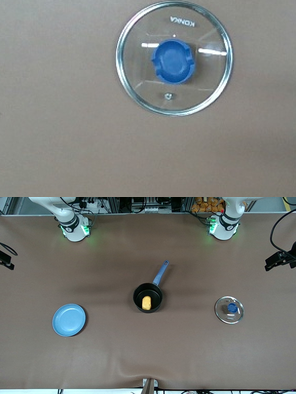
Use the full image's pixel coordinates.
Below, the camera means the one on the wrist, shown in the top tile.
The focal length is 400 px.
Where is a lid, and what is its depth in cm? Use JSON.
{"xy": [175, 58], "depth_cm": 54.3}
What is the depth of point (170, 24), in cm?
59.0
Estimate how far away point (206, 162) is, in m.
0.632
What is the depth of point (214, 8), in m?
0.585
